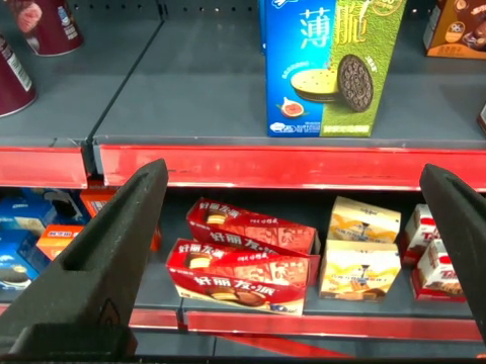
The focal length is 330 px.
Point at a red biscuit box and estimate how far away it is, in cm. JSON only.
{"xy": [224, 274], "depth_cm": 54.0}
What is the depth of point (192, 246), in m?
0.57
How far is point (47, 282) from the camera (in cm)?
7.1
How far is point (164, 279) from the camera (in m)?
0.64
